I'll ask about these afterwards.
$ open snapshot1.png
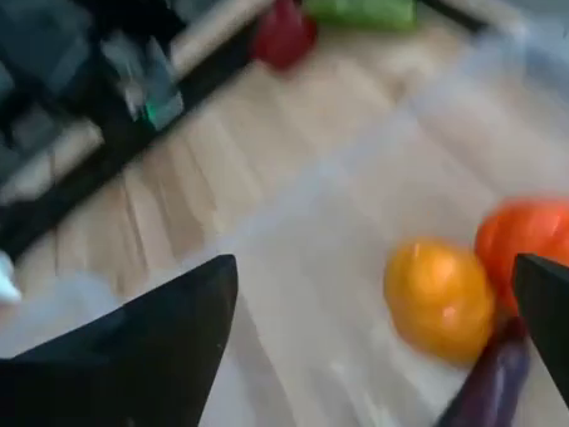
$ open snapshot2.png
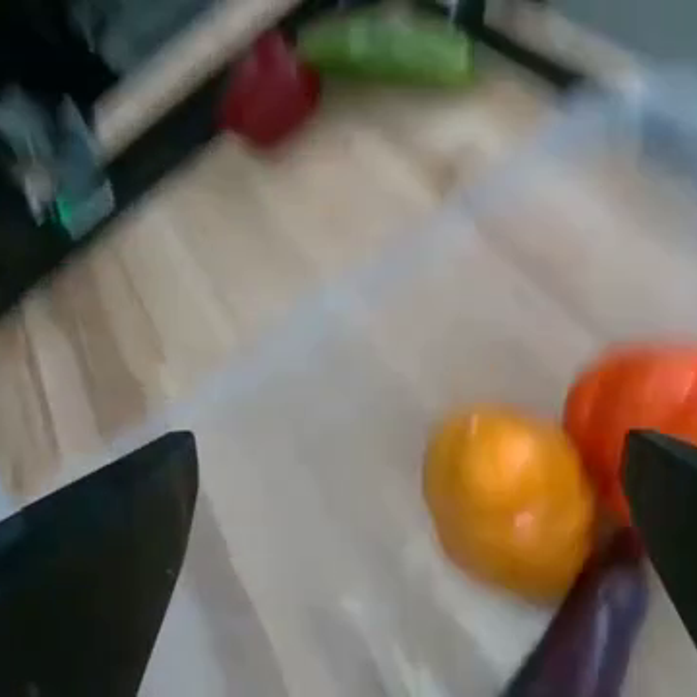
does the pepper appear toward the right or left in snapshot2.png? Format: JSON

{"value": "right"}

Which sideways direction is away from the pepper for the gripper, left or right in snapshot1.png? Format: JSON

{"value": "left"}

